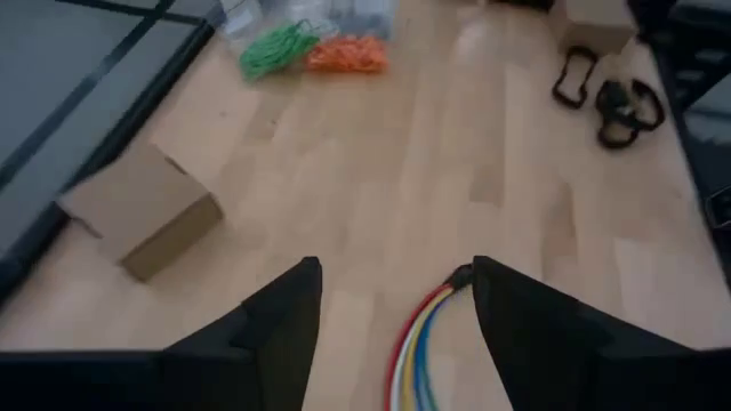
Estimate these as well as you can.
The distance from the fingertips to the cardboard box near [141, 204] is 0.33 m.
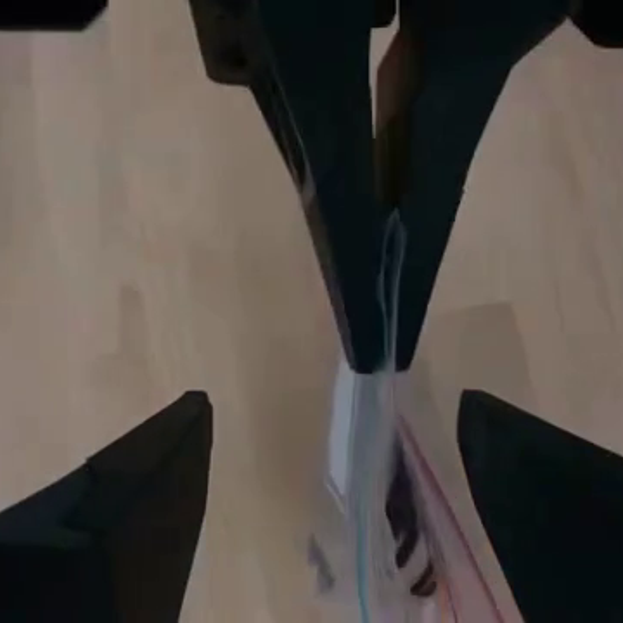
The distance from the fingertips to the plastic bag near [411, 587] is 0.17 m.
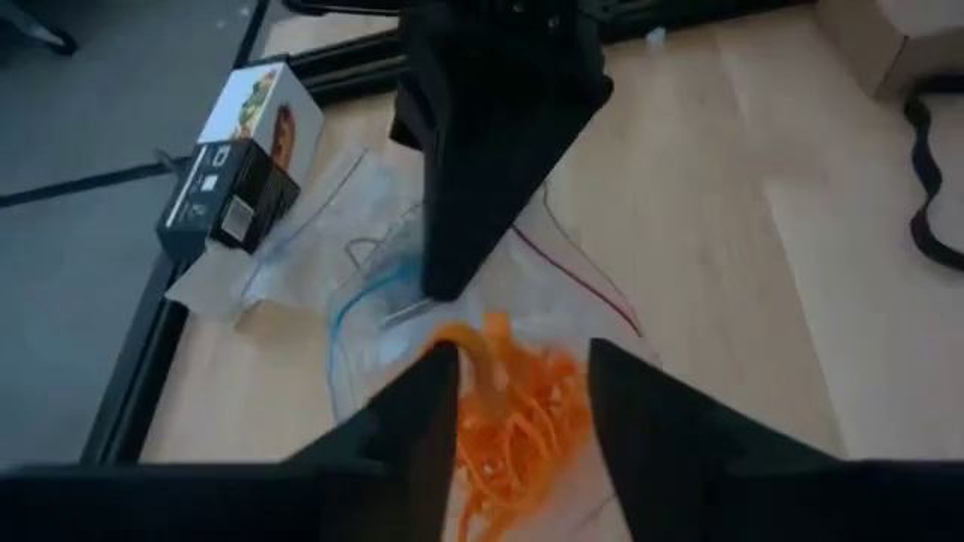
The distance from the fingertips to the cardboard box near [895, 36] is 0.36 m.
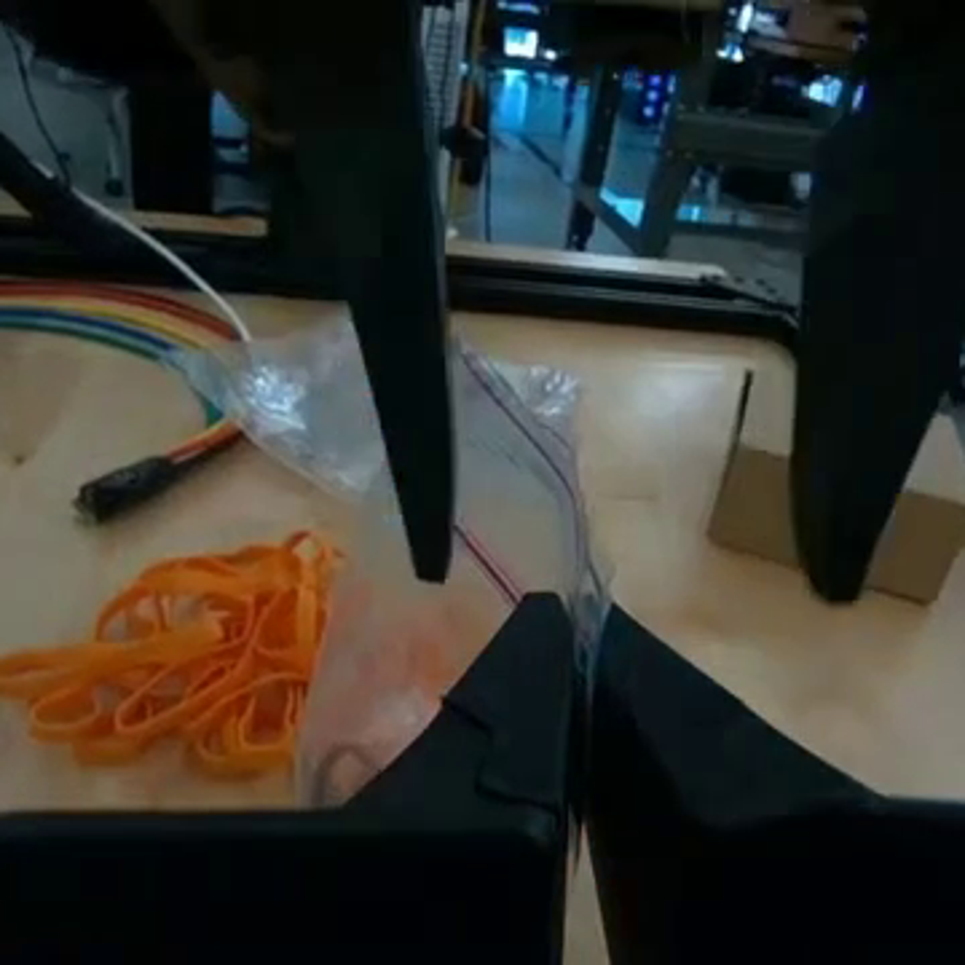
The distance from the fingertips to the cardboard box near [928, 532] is 0.32 m.
